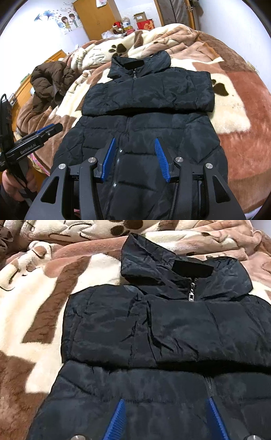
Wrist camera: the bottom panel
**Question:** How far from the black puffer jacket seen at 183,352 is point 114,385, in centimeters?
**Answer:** approx 11.1 cm

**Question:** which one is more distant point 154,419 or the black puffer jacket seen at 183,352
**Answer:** It would be the black puffer jacket seen at 183,352.

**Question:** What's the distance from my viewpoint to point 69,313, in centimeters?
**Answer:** 34.9 cm from the camera.

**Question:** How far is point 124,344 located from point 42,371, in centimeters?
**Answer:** The distance is about 14.7 cm.

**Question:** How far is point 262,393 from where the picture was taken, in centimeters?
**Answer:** Estimated at 26.1 cm.

